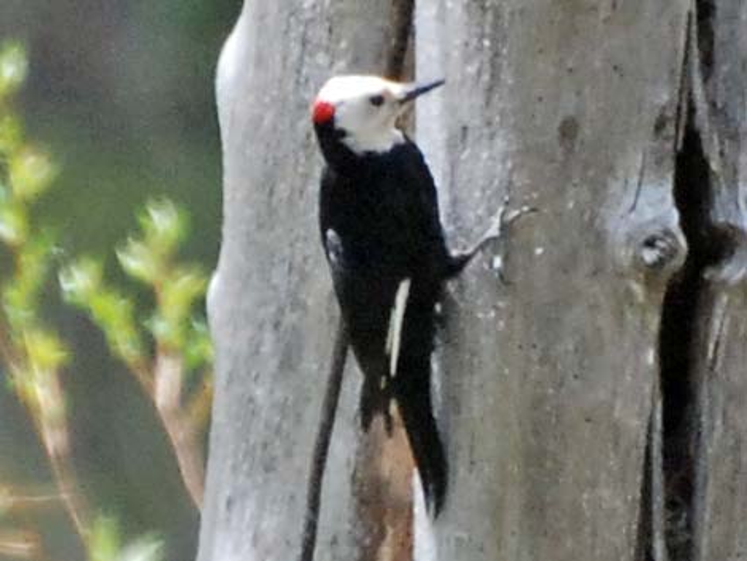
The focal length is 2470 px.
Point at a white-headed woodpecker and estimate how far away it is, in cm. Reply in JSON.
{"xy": [385, 255], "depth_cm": 121.3}
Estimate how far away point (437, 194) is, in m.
1.203
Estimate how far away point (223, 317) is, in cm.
133.5
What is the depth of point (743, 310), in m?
1.163
